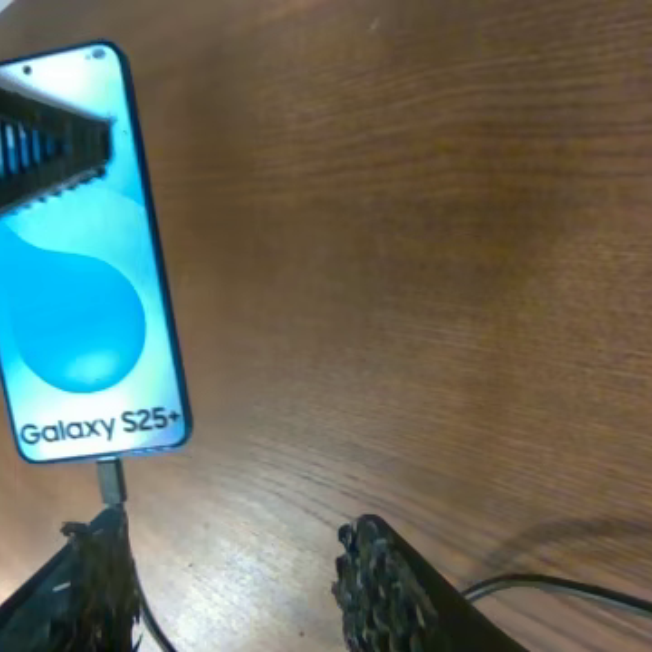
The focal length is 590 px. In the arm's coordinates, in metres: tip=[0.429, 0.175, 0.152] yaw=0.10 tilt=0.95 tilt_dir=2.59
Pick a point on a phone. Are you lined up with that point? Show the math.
Phone: at (71, 270)
Where the gripper would land, going straight down: (594, 454)
Offset right in the picture ~ -0.124 m
Offset up in the picture ~ 0.063 m
Picture right, in the arm's axes = (cos(yaw), sin(yaw)) = (cos(0.10), sin(0.10)) = (0.995, 0.100)
Picture up, in the arm's axes = (-sin(yaw), cos(yaw)) = (-0.100, 0.995)
Move = offset right * picture right + offset up * picture up = -0.124 * (0.995, 0.100) + 0.063 * (-0.100, 0.995) = (-0.130, 0.050) m
Goal = tip + move = (0.429, 0.175) + (-0.130, 0.050) = (0.299, 0.225) m
Length of the move = sqrt((-0.130)**2 + 0.050**2) = 0.139 m
Lined up (within 0.02 m)? 0.139 >= 0.02, so no
